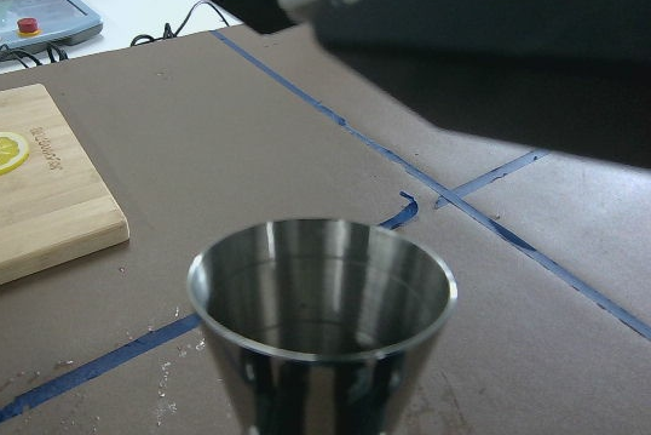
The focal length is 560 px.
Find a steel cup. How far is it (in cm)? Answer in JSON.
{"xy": [324, 313], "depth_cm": 14.7}
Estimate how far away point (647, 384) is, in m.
0.315
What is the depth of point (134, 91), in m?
0.583
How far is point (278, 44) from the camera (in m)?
0.701
